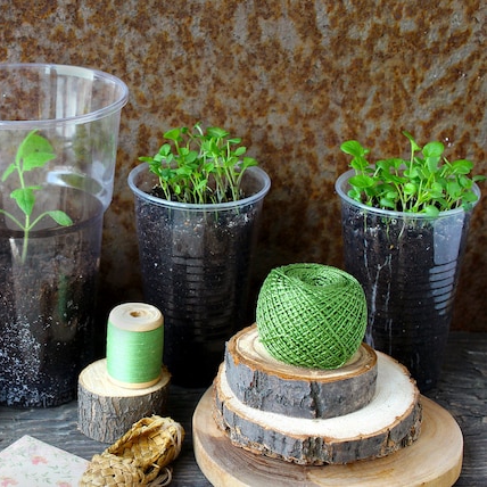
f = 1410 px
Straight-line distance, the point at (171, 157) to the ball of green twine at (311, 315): 0.12 m.
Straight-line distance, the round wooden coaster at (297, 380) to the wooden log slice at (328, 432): 0.03 m.
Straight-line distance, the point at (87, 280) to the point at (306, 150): 0.15 m.
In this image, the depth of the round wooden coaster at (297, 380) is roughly 0.65 m.
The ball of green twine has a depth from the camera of 0.66 m.
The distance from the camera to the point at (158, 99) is 0.76 m.
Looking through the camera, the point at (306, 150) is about 0.78 m away.
